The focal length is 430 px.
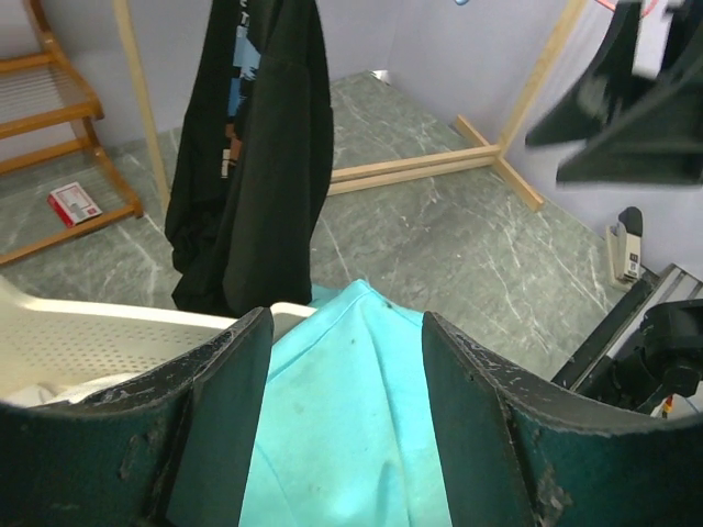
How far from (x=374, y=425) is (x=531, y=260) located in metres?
0.526

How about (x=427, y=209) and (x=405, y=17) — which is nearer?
(x=427, y=209)

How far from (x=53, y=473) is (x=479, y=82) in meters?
0.923

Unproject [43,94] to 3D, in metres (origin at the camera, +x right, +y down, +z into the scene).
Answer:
(-0.413, -0.231, 0.572)

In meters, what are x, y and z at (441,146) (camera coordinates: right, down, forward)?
(0.178, -0.236, 0.846)

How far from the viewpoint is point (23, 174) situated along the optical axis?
2.053 feet

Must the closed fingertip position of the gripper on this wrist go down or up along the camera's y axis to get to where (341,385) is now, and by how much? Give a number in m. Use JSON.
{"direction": "down", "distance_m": 0.055}

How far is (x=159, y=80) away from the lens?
685 mm

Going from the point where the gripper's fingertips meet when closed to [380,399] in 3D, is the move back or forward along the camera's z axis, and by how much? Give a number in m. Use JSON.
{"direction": "forward", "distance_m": 0.111}

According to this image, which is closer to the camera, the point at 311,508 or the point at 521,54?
the point at 311,508

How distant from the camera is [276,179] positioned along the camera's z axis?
0.300 m

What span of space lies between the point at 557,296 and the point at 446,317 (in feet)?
0.630

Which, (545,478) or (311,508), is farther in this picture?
(311,508)

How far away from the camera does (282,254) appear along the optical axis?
349 millimetres

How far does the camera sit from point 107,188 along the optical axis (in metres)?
0.636

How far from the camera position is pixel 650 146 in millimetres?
260

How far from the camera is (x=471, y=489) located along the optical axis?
0.102m

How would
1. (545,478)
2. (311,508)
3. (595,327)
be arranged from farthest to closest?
(595,327) → (311,508) → (545,478)

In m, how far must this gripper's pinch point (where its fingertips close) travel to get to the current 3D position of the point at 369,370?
0.129

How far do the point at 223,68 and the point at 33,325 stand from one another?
1.150 feet

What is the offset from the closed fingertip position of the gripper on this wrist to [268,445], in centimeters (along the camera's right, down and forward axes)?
(-4.9, 8.5, 9.9)

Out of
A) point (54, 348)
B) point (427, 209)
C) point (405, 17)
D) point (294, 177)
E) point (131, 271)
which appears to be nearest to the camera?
point (294, 177)

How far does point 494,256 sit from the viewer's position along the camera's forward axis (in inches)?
26.76

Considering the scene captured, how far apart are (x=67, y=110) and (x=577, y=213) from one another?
82.3cm

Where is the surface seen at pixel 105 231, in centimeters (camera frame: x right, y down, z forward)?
(-33.8, -4.9, 59.0)

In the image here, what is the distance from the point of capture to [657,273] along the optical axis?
75.3cm

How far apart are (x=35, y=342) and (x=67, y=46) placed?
424 mm
